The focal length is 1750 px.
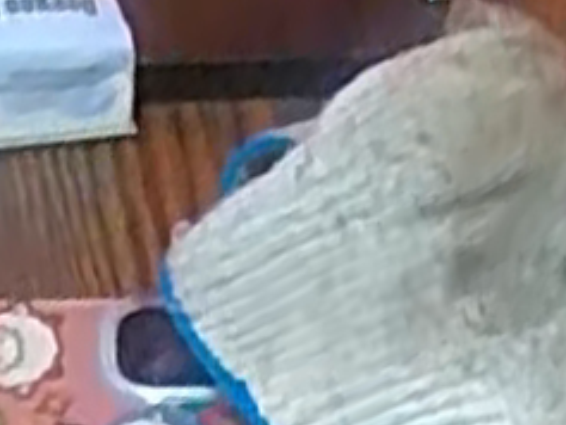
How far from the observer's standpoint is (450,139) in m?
0.365

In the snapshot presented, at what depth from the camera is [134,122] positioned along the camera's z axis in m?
0.467

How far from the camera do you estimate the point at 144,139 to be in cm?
47.0

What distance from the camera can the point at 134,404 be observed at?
37.6cm

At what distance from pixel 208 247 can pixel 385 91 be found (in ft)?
0.161

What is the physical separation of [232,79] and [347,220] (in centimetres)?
13.2

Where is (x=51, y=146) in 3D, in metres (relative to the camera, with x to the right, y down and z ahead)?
(-0.060, -0.017, 0.461)

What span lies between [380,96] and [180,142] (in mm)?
120

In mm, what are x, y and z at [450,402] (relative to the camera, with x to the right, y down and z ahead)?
(35, 39, 360)

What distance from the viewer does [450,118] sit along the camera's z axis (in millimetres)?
367

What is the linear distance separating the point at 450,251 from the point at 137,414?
0.247ft

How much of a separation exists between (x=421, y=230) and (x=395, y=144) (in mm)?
19

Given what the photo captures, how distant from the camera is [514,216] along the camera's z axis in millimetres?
371

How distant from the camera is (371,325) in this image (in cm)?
36.0

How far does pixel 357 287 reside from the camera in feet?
1.190

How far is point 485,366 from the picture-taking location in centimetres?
36.2

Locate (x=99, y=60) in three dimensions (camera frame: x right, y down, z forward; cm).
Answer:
(-4.6, -3.8, 44.6)
